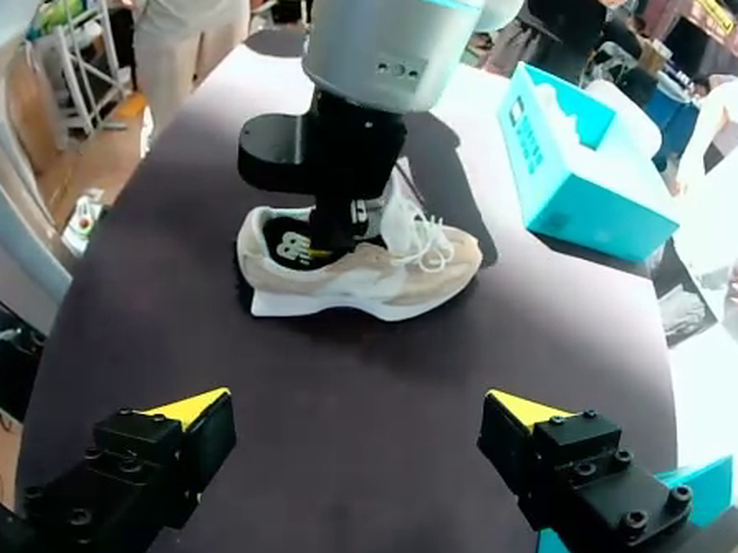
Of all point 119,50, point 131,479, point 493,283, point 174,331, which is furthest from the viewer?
point 119,50

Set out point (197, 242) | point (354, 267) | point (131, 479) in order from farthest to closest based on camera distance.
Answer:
point (197, 242)
point (354, 267)
point (131, 479)

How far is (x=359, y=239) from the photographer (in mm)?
322

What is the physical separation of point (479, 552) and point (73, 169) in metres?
2.141

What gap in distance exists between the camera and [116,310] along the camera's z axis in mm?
343

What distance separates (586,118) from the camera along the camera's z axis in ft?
2.160

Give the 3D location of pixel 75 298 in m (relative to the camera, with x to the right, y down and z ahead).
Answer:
(-0.381, 0.032, 0.334)

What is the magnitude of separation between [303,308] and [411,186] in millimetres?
267

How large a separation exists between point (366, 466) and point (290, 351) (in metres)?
0.148

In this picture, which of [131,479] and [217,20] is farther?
[217,20]

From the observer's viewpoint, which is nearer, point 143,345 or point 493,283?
point 143,345

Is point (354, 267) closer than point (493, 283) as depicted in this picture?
Yes

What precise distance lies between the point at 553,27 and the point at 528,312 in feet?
3.956

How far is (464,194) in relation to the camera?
1.771ft

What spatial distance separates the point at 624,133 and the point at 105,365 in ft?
3.427

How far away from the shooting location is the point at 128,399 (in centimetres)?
29.8

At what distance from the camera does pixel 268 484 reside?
0.962 feet

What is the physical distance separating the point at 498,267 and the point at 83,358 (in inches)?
22.24

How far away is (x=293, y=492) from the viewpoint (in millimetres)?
294

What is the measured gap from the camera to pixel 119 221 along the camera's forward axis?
402 millimetres

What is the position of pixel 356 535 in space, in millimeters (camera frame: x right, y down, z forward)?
(-10, 262, 281)

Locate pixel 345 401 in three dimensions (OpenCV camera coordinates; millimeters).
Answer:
(-25, 132, 352)

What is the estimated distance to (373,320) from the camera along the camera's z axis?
0.404m
